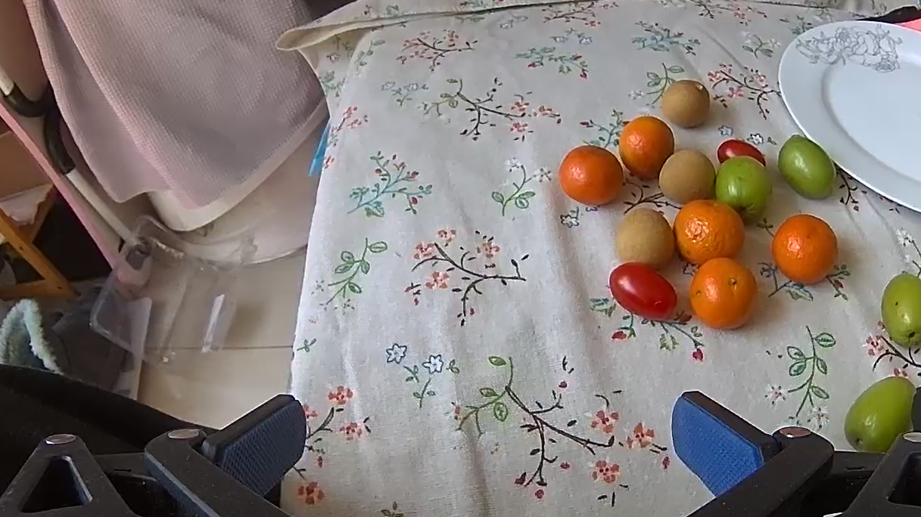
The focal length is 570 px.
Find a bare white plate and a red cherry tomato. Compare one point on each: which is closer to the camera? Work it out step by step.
Bare white plate: at (903, 110), depth ≈ 29.0 cm
Red cherry tomato: at (642, 291), depth ≈ 23.2 cm
Compare the depths: 23.2 < 29.0
Closer: red cherry tomato
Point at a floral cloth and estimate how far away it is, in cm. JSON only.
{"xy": [483, 397], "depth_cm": 22.8}
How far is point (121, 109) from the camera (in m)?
0.473
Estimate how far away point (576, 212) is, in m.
0.283
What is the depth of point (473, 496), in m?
0.205
